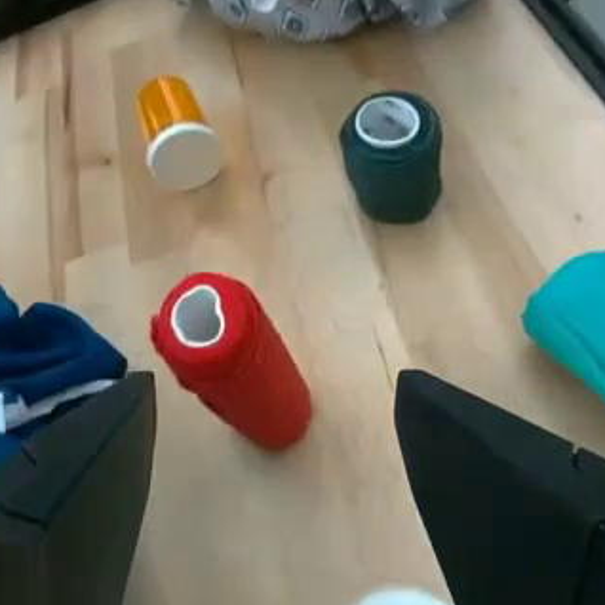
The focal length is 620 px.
Does the teal tape roll at 390,137 measure less than 7 cm from side to side? Reply YES or NO.
YES.
Longest visible extent of the teal tape roll at 390,137? No need to be exact. Reply in plain English.
Looks like 6 cm.
how far apart the teal tape roll at 390,137 and the red roll at 215,339
No need to be exact. Reply in plain English.
About 15 cm, straight-line.
Which is the more distant of the teal tape roll at 390,137 and the red roll at 215,339? Reply in plain English.
The more distant is the teal tape roll.
